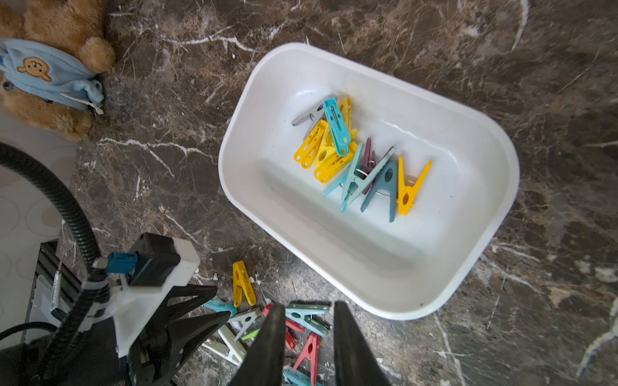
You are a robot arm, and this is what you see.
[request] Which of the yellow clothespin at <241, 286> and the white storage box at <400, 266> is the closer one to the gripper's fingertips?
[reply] The white storage box.
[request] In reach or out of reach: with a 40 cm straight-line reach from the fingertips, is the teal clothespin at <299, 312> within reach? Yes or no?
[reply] Yes.
